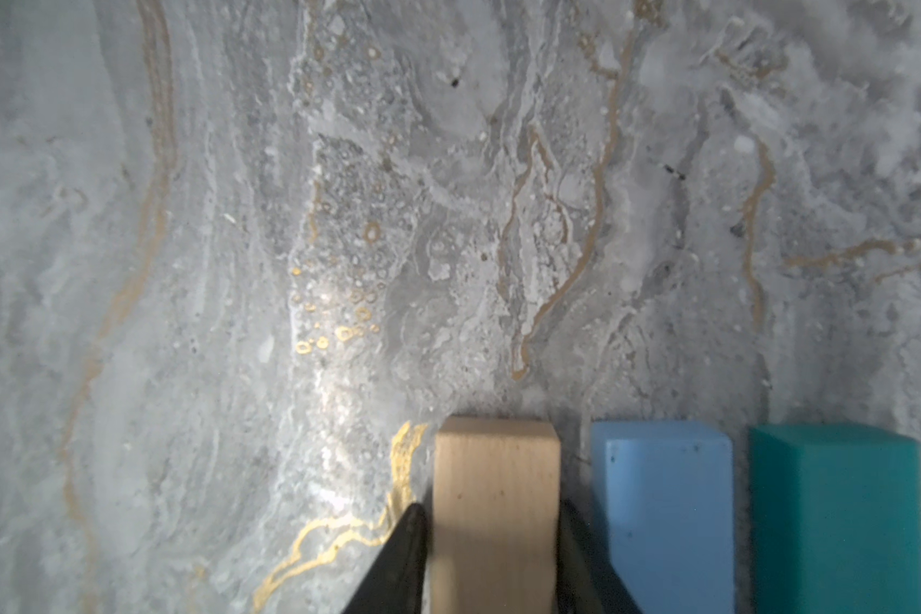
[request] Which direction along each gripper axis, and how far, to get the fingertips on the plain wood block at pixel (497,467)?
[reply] right: 0.0 in, up: 1.0 in, back: 0.2 in
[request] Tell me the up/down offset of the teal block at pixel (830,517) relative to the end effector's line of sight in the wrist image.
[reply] up: 0.6 in
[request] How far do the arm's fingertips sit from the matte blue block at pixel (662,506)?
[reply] approximately 1.6 in
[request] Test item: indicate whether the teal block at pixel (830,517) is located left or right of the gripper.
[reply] right
